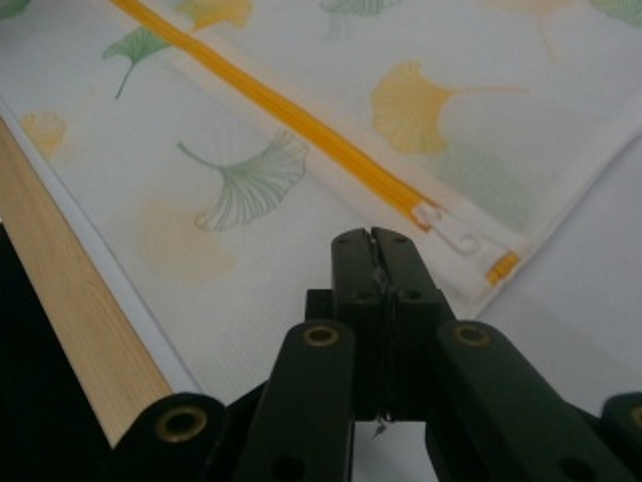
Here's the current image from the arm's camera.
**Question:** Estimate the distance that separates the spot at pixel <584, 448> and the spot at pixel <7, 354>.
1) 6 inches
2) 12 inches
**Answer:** 2

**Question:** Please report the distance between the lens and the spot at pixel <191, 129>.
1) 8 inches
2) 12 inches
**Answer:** 1

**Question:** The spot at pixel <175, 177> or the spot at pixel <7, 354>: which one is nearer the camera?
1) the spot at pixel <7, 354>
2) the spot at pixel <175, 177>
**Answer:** 2

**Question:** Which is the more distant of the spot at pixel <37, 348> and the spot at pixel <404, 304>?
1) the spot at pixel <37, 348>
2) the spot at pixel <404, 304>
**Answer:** 1

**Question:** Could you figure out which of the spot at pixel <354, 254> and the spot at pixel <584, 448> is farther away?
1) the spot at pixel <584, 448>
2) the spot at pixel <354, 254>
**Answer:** 2

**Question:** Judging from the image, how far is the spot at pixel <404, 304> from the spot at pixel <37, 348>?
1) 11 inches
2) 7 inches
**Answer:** 1

